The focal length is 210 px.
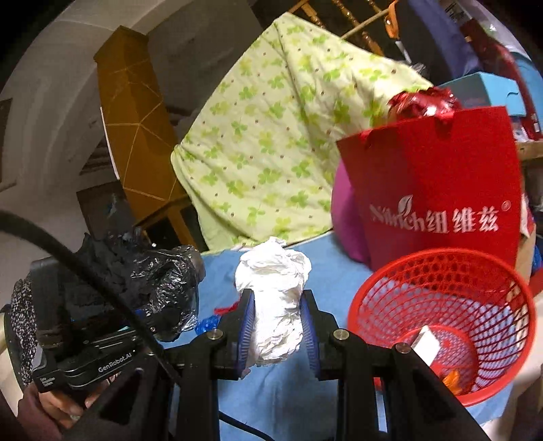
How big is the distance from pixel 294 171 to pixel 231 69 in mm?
827

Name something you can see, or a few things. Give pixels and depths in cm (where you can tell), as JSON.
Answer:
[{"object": "orange scrap", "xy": [449, 378]}, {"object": "white crumpled wad", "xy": [275, 299], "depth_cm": 11.6}]

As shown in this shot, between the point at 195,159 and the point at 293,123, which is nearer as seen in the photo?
the point at 293,123

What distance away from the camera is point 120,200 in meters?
3.639

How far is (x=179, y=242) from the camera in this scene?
4.069ft

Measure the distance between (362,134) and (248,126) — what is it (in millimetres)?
996

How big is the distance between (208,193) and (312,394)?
3.822 feet

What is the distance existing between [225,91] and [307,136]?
0.622m

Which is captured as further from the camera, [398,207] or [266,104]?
[266,104]

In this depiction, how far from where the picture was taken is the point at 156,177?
1109 millimetres

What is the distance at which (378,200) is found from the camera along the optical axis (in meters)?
0.340

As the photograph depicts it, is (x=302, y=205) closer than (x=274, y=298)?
No

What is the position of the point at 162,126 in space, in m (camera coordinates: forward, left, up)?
(1.195, 0.822, 0.821)

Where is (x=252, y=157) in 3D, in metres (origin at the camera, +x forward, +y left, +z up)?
(1.135, 0.129, 0.471)

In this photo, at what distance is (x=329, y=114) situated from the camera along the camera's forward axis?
2.392ft

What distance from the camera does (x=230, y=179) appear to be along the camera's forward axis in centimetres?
118.0

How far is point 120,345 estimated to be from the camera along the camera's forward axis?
0.391 feet

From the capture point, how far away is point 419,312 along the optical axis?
0.268 metres
